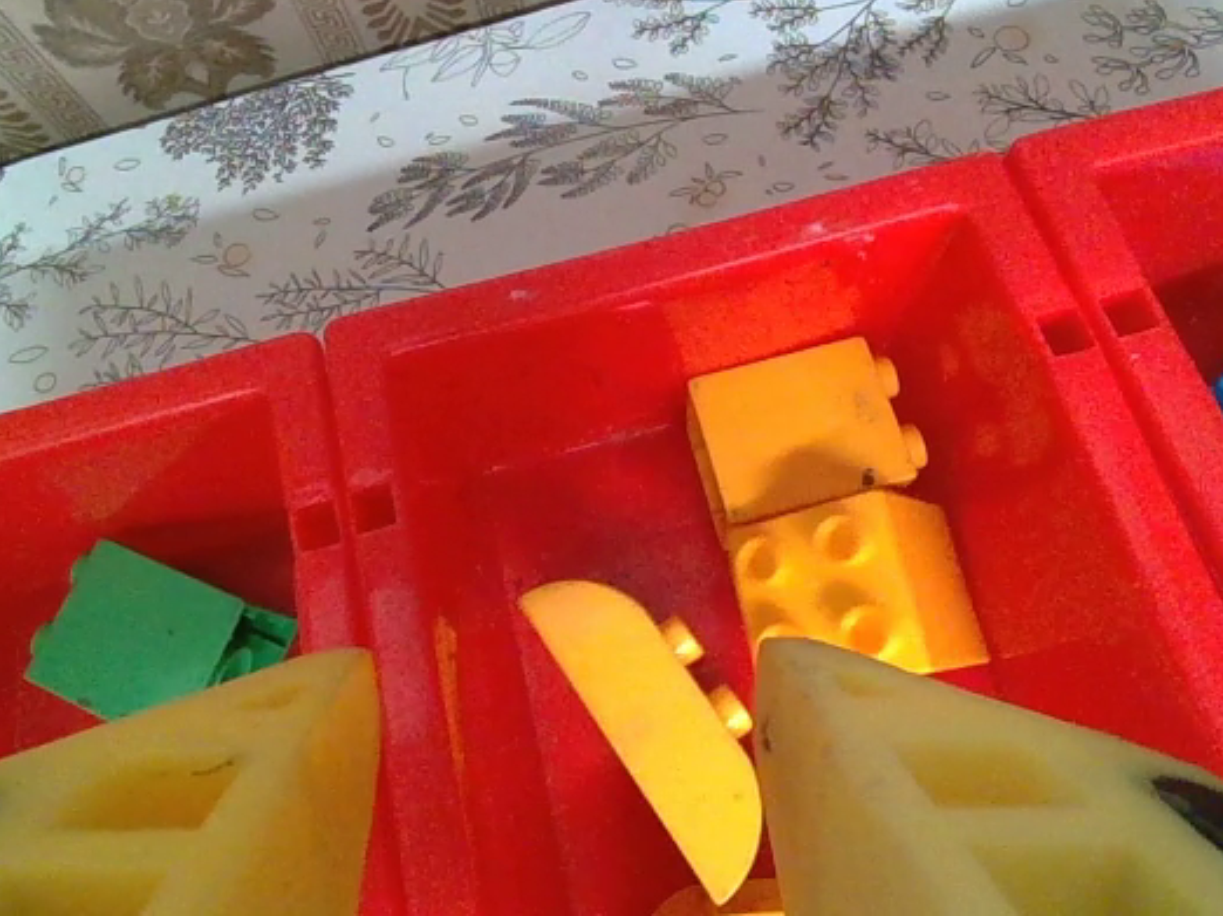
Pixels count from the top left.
Prompt: To push the curved orange lego @ [647, 729] closer to the green lego @ [139, 629], which way in the camera image should the gripper shove it, left or right?
A) right
B) left
Response: B)

Prompt: Does the green lego @ [139, 629] fall inside the left half of the frame?
A) yes
B) no
Response: A)

